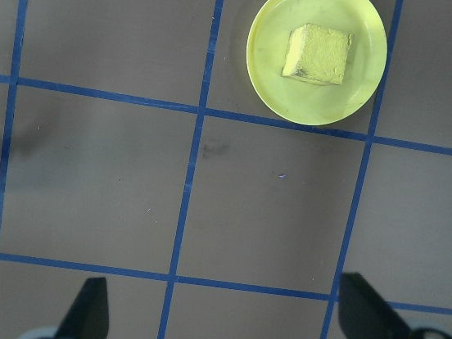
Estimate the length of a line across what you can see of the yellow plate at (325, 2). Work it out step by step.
True size ≈ 18.4 cm
Opposite edges: (246, 51), (386, 51)
Apparent size = 386 - 246 = 140 px
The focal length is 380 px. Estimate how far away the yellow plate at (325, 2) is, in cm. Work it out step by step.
Distance from the camera = focal length * true size / apparent size = 380 * 18.4 / 140 = 49.9 cm
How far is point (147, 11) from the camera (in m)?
0.486
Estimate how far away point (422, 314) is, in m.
0.573
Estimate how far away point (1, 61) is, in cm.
48.3
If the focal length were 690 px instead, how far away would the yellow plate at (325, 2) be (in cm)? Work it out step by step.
Distance from the camera = focal length * true size / apparent size = 690 * 18.4 / 140 = 90.7 cm
